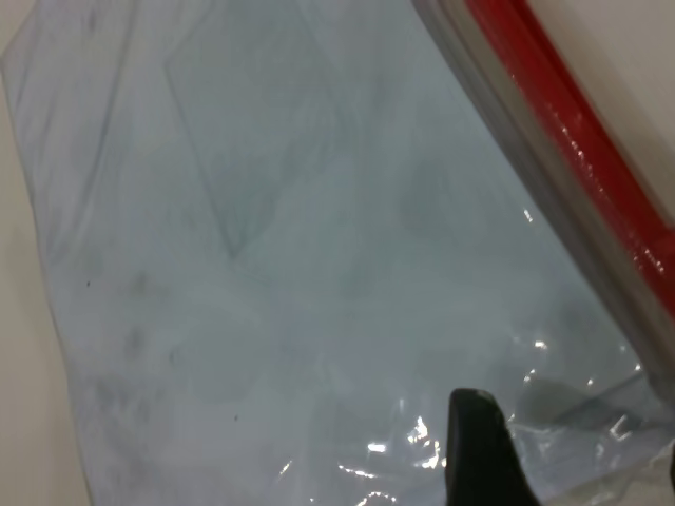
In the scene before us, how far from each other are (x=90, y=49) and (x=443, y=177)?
209 millimetres

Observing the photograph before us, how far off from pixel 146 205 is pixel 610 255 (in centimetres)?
18.6

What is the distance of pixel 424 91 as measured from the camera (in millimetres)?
182

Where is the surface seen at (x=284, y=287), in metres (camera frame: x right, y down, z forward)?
(-0.016, 0.010, 0.213)

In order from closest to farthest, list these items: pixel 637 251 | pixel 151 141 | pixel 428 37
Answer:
pixel 637 251
pixel 428 37
pixel 151 141

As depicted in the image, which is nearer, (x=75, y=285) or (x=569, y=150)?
(x=569, y=150)

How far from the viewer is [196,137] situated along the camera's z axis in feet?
0.825

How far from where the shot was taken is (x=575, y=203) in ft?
0.512

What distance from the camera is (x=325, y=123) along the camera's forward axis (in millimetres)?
209

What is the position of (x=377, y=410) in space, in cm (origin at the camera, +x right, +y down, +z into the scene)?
(1.3, 4.5, 18.9)

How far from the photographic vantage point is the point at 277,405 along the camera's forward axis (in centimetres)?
21.4

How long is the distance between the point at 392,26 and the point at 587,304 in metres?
0.097

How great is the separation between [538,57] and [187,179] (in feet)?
0.469

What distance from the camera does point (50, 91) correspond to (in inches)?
12.84

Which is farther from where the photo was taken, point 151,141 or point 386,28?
point 151,141

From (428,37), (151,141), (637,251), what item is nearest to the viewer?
(637,251)

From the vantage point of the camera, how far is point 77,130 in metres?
0.307

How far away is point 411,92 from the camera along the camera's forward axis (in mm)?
184

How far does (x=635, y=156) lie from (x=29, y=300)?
0.280m

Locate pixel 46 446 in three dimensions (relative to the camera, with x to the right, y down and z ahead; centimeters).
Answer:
(-13.1, 8.7, 29.8)

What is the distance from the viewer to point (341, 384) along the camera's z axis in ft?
0.651

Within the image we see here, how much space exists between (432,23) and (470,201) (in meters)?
0.053

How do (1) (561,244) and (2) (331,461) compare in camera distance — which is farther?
(2) (331,461)
